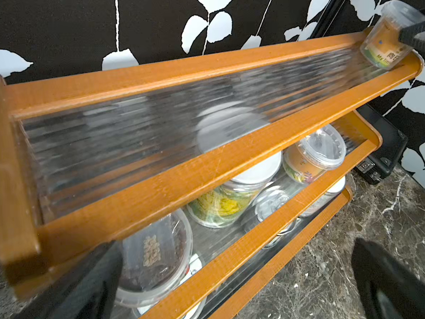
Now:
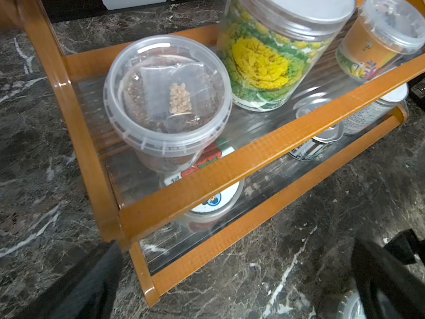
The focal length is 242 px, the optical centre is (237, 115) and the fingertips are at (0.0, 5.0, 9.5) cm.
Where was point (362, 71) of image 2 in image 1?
[303, 177]
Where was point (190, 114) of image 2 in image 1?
[159, 265]
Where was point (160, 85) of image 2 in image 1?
[136, 241]
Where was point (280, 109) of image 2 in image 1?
[240, 216]
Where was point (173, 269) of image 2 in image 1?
out of view
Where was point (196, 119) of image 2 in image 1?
[164, 269]
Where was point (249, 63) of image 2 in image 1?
[207, 201]
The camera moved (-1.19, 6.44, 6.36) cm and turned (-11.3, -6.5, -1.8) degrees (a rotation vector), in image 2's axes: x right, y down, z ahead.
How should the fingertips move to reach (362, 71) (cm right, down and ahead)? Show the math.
Same point in image 1: (303, 177)
Lens distortion: small, but non-square pixels can throw off triangulation
Depth ≈ 26.5 cm
Right of the camera ≈ 13.8 cm
Down from the camera ≈ -4.6 cm
From the fingertips = (right, down, depth) - fingertips = (13.8, -4.6, 26.5) - (0.0, 5.0, 9.5) = (13.8, -9.6, 17.0) cm
Is that point where the fingertips would close? no
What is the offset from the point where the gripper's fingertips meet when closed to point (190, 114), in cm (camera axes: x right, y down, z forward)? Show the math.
Same point in image 1: (159, 265)
Lens distortion: small, but non-square pixels can throw off triangulation
Depth ≈ 13.4 cm
Right of the camera = (x - centre x) × depth / focal length = (190 - 237) × 13.4 / 242 = -2.6 cm
Down from the camera = (y - centre y) × depth / focal length = (114 - 115) × 13.4 / 242 = -0.1 cm
From the fingertips = (right, down, depth) - fingertips = (-2.6, -0.1, 13.4) - (0.0, 5.0, 9.5) = (-2.6, -5.1, 3.9) cm
Is that point where the fingertips would close? no
